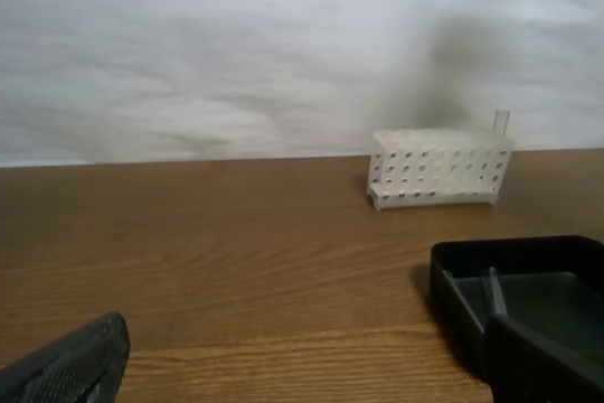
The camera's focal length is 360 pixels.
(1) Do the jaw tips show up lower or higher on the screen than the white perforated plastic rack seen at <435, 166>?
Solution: The jaw tips are lower in the camera image.
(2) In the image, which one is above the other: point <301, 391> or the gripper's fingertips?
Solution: In the image, the gripper's fingertips are above point <301, 391>.
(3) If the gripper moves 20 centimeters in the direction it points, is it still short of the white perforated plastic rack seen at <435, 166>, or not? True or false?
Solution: True.
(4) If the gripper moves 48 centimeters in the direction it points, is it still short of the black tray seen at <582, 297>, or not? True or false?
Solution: False.
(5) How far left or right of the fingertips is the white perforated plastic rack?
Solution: It's 16.3 centimeters to the right.
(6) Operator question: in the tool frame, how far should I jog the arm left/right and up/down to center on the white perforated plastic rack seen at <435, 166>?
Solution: Shift 16.3 centimeters to the right and 9.3 centimeters down.
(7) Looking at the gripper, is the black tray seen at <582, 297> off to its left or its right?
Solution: right
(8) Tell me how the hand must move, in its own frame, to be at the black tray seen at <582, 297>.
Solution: The fingertips will meet the black tray seen at <582, 297> after a gripper-frame move of 26.8 centimeters to the right, 16.5 centimeters down and 21.0 centimeters forward.
